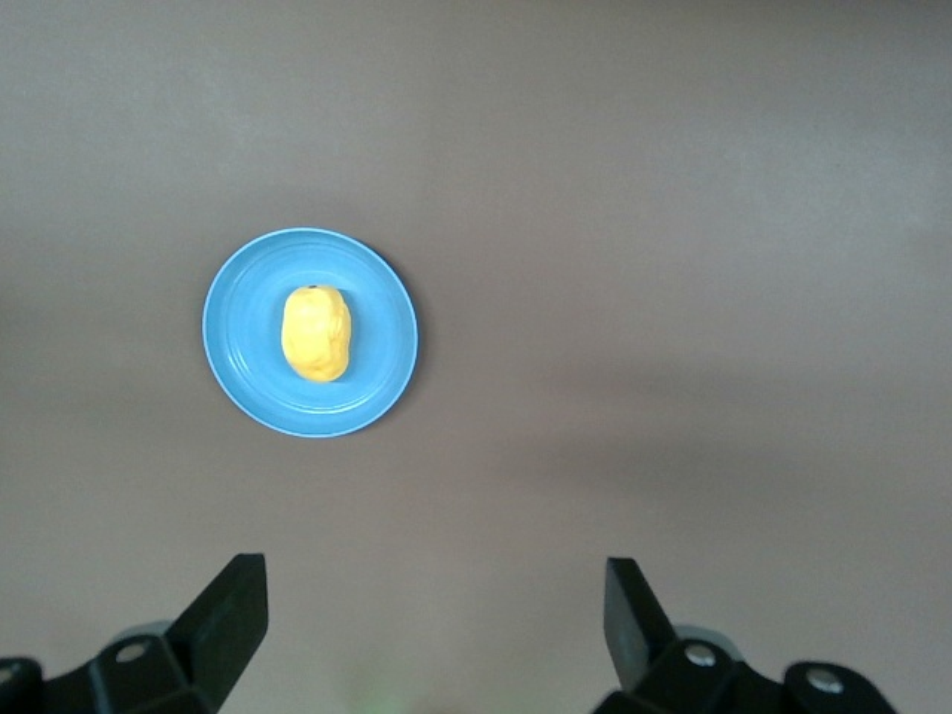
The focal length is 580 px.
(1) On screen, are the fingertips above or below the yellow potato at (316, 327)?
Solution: Below
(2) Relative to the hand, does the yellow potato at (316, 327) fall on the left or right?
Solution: Left
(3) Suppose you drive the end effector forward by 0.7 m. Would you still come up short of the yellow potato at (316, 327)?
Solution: No
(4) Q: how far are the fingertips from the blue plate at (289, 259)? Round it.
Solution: 17 in
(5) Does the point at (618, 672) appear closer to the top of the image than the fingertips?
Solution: No
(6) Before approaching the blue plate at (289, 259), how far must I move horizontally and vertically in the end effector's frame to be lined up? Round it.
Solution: 6 in left and 4 in up
